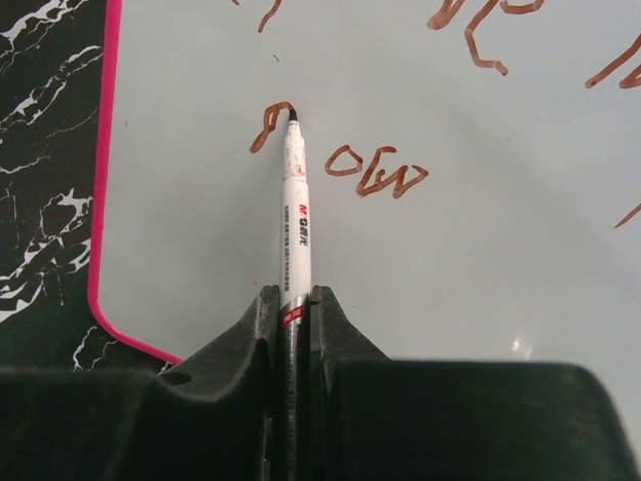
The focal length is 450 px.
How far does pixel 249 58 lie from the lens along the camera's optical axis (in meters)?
0.166

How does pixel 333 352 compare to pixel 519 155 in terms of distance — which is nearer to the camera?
pixel 333 352

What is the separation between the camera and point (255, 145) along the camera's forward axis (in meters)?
0.181

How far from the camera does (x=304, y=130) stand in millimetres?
174

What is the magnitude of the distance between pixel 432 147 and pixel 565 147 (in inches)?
1.80

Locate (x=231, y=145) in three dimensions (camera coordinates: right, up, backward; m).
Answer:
(-0.037, 0.039, -0.184)

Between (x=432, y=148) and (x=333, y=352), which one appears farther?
(x=432, y=148)

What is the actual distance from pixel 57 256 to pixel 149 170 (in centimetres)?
13.5

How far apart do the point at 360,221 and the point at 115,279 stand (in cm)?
13.4

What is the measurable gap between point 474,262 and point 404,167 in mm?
50

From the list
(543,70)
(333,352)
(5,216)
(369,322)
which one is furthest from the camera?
(5,216)

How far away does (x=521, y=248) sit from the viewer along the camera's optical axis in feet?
0.580

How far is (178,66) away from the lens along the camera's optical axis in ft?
0.569

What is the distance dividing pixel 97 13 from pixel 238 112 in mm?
271

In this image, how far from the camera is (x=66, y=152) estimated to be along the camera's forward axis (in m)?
0.312

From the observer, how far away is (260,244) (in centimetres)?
20.2

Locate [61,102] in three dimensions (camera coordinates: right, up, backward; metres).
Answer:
(-0.191, 0.102, -0.326)

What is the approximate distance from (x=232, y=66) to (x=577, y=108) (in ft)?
0.407

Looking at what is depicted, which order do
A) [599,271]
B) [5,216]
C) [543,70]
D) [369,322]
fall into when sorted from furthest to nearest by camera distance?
[5,216]
[369,322]
[599,271]
[543,70]

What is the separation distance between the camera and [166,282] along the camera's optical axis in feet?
0.736

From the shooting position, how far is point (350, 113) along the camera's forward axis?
16.8cm

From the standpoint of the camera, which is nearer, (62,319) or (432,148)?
(432,148)

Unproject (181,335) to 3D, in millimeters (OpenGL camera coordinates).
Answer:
(-75, -51, -239)
